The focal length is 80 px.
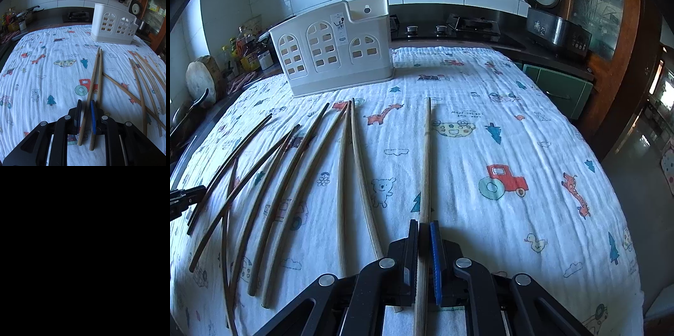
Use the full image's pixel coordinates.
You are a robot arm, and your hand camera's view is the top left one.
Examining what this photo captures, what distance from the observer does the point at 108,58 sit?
0.20 meters

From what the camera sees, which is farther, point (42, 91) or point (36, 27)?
point (36, 27)

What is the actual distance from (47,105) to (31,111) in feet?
0.11

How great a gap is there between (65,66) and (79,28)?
0.911 ft

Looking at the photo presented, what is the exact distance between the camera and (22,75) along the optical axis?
5.68 inches

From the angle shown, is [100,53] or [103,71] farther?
[100,53]

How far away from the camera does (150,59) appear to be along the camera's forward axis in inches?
9.70

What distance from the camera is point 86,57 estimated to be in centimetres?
19.0

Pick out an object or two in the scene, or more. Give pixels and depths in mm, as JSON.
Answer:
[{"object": "white utensil holder", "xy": [113, 25], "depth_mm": 199}, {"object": "loose chopstick", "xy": [122, 88], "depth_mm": 143}]

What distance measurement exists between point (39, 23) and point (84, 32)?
572mm

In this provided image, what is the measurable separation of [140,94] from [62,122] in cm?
16.5

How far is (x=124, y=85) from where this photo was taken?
0.498 feet

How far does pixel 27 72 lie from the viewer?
151mm

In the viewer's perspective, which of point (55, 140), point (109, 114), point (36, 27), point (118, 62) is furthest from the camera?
point (36, 27)

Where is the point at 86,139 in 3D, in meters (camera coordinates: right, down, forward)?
(0.005, 0.083, 0.095)

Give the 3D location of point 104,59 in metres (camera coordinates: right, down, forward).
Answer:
(0.056, -0.061, 0.193)

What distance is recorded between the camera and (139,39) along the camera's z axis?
0.39 m

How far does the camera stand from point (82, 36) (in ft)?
0.89
